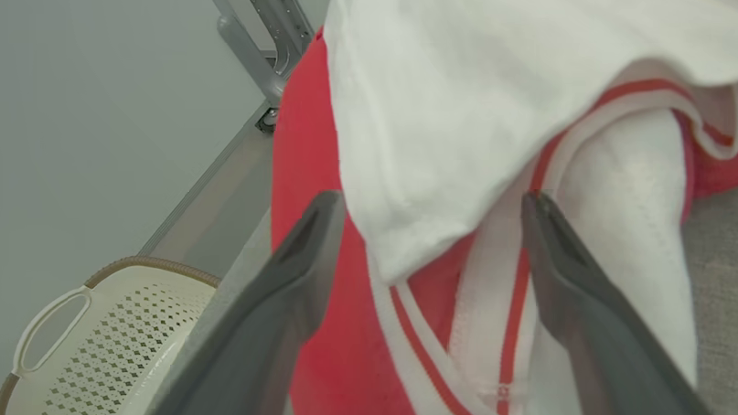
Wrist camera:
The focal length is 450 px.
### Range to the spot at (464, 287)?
12.4 cm

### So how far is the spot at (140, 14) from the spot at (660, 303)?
75.6 cm

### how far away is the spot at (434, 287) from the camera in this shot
12.1 cm

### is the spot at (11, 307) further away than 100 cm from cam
No

